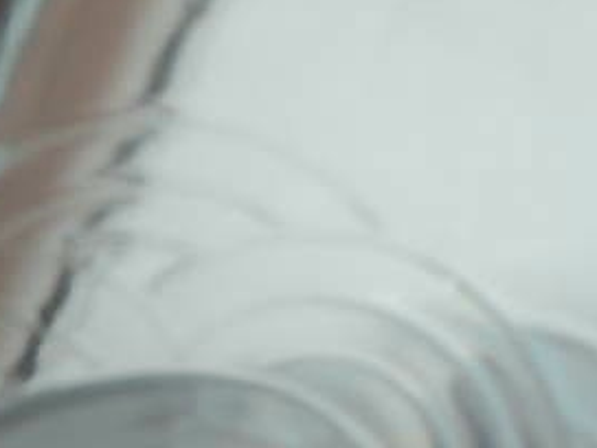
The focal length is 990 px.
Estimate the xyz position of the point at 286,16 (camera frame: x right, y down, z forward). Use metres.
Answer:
(-0.004, -0.067, 0.317)

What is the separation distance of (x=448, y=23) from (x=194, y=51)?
0.394ft

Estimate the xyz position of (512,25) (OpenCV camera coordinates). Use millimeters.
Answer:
(53, -49, 244)

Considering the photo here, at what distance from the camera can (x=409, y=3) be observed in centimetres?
27.5

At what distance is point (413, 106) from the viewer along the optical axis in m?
0.262

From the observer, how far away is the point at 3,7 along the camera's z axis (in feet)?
1.457

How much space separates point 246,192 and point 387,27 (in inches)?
2.64

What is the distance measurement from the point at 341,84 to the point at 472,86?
0.163 feet

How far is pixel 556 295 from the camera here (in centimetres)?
21.4

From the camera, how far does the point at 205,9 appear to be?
35.5 centimetres

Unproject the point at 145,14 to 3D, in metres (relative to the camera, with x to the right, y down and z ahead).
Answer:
(-0.060, -0.083, 0.388)

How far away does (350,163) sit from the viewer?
27.5 cm

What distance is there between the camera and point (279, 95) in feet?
1.008

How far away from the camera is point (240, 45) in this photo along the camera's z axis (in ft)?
1.090

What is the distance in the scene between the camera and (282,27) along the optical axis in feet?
1.039
